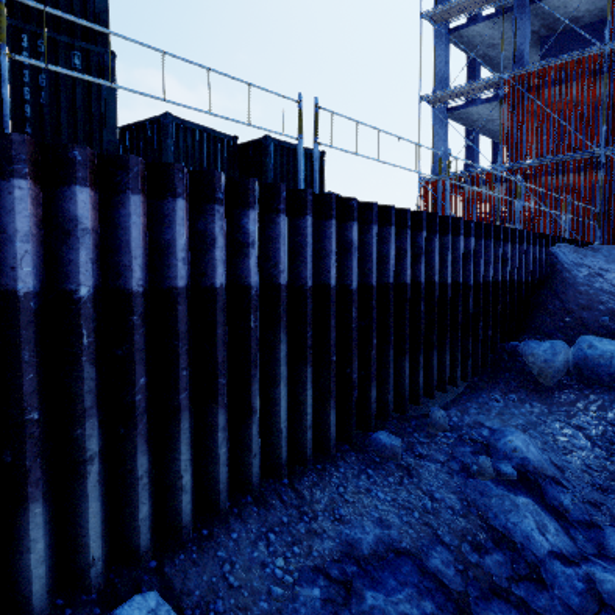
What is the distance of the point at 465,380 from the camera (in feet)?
34.1

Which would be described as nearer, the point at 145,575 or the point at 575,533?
the point at 145,575

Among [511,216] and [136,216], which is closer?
[136,216]

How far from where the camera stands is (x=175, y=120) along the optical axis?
1146cm

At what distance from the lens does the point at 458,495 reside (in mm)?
6836

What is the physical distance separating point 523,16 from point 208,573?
27.5 m

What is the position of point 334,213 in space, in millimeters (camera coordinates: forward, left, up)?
(6876, -348, 1279)

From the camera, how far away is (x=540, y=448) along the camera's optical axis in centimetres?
811

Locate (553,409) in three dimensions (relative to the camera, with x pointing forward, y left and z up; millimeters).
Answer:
(9483, -4507, -1905)

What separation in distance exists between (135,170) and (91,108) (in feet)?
14.1

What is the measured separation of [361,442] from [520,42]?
24.0m

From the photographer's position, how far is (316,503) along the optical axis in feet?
20.1

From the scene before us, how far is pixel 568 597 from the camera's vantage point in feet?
19.2

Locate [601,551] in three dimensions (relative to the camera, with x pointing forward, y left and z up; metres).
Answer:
(6.47, -3.69, -3.09)

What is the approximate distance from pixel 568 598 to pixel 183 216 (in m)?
6.07

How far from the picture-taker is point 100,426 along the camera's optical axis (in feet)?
14.7

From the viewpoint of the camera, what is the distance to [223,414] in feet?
18.1

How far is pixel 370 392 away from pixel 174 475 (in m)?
3.56

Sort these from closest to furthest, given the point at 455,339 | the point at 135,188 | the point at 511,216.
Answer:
the point at 135,188
the point at 455,339
the point at 511,216

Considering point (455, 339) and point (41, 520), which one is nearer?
point (41, 520)

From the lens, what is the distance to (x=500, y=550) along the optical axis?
623 centimetres

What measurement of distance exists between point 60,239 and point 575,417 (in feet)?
29.4

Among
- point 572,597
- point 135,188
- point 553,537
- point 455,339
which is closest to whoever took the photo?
point 135,188
